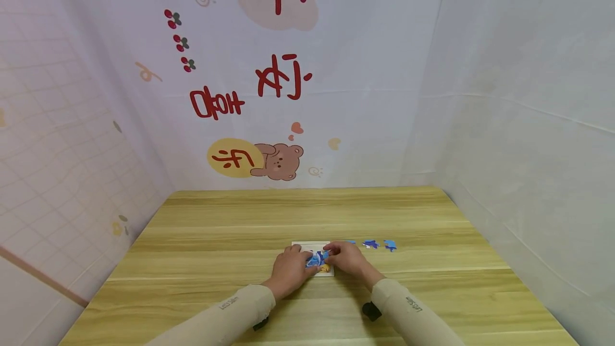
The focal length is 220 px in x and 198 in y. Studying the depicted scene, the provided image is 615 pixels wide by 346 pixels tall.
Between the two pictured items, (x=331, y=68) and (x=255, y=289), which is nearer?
(x=255, y=289)

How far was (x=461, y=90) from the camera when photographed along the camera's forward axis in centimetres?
62.9

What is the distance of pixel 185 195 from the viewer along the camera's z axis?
784 mm

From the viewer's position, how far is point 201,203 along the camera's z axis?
29.77 inches

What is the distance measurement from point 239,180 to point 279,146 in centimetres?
21.1

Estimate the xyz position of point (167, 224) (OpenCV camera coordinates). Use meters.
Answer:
(-0.431, 0.176, 0.683)

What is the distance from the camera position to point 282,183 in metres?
0.82

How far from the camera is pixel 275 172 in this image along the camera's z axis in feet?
2.57

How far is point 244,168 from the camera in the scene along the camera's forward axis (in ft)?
2.49

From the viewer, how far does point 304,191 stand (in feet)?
2.71

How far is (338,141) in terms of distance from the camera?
0.73 meters

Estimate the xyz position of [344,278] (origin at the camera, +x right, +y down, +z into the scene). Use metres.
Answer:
(0.088, 0.289, 0.547)

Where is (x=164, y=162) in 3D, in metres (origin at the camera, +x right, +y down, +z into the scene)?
(-0.454, -0.036, 0.706)

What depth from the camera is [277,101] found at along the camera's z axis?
2.009 feet

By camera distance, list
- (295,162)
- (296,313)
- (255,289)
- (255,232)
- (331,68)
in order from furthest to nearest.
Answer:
(295,162) > (255,232) > (331,68) > (296,313) > (255,289)

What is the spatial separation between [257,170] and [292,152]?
14.2 cm

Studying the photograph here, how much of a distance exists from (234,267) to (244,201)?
0.25 m

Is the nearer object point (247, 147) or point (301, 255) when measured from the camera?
point (301, 255)

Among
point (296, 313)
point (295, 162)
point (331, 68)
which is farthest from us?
point (295, 162)

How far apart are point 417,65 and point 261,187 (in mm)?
639

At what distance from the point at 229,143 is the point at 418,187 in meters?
0.69

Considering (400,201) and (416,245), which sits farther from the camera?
(400,201)

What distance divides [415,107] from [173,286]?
32.63 inches
